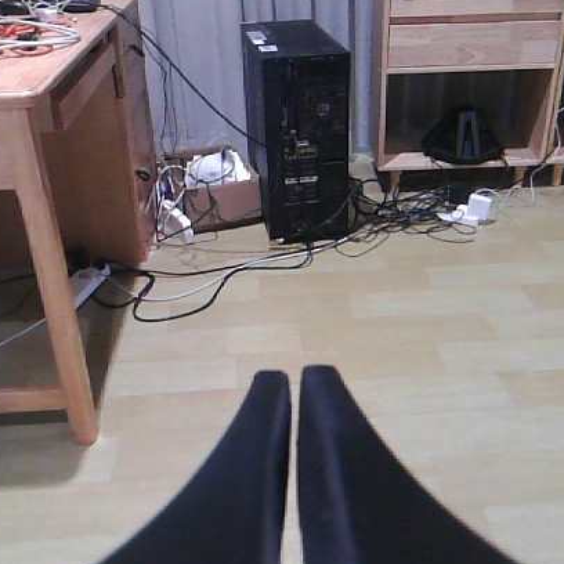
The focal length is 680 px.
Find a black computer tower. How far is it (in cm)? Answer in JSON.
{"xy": [297, 67], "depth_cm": 188.5}
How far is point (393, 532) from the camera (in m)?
0.070
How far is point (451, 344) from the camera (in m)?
1.666
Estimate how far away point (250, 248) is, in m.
2.133
